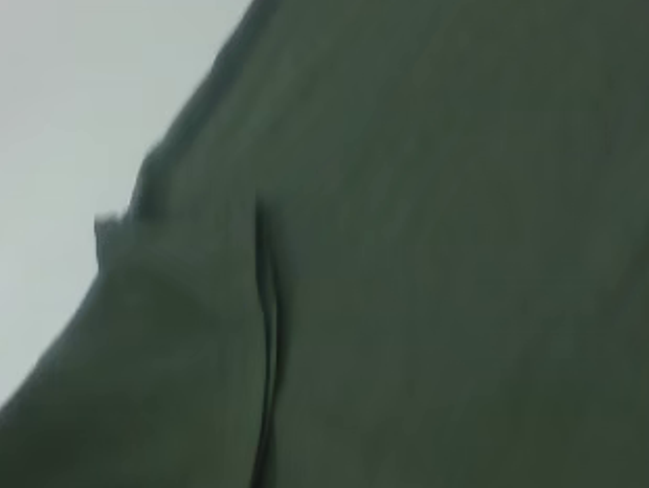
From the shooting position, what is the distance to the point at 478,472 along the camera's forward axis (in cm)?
40.7

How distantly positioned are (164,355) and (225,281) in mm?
39

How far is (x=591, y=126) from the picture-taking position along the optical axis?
460mm

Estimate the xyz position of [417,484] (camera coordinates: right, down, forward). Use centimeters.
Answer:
(3.1, 7.9, 41.7)

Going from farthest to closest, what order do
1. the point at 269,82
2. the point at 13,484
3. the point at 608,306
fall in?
the point at 269,82, the point at 13,484, the point at 608,306

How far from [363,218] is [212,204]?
3.30 inches

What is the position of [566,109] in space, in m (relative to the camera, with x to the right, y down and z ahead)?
(0.086, -0.047, 0.471)

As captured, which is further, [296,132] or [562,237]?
[296,132]

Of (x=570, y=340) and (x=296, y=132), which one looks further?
(x=296, y=132)

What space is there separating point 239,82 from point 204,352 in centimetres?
15.1

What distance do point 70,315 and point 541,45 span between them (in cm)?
24.5

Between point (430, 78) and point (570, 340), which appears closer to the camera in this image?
point (570, 340)

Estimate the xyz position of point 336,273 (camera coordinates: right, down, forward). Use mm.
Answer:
(5, 11, 493)

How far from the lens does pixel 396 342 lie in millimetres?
456

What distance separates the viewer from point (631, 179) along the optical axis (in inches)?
17.24

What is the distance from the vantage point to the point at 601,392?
39.9 centimetres

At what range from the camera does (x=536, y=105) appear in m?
0.48

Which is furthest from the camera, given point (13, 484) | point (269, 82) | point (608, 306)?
point (269, 82)

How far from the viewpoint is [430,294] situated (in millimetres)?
460

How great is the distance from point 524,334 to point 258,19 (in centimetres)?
25.4

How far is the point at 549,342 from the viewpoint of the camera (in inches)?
16.51

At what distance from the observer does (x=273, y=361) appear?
48.3 centimetres

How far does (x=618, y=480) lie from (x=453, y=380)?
73 millimetres
